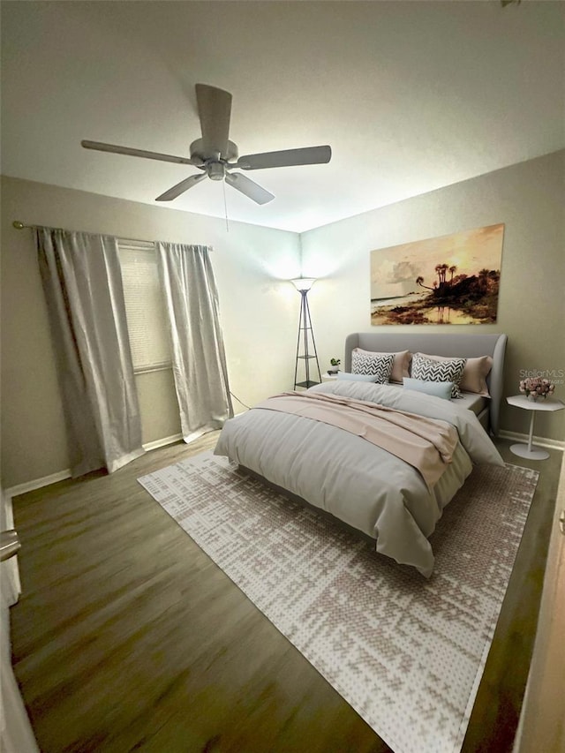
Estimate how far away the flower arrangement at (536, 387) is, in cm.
252.0
